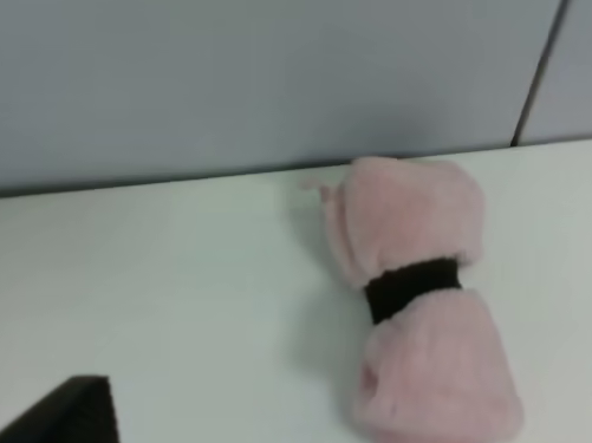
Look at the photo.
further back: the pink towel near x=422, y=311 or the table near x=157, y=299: The table.
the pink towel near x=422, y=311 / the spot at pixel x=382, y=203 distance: 6.3cm.
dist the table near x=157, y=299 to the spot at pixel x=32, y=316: 8.3cm.
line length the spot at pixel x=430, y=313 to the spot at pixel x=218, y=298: 15.7cm.
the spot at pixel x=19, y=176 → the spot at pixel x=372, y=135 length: 23.4cm.
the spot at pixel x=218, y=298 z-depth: 46.2cm.
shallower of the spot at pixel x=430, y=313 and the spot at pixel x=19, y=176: The spot at pixel x=430, y=313.
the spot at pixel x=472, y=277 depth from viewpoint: 44.1cm.
